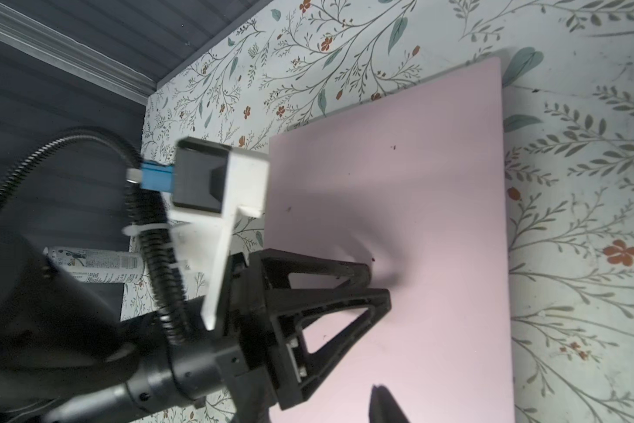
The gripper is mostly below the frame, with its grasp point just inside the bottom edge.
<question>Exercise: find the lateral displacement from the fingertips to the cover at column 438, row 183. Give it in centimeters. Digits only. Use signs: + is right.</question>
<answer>+9.3</answer>
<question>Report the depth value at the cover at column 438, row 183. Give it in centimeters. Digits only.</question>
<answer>22.4</answer>
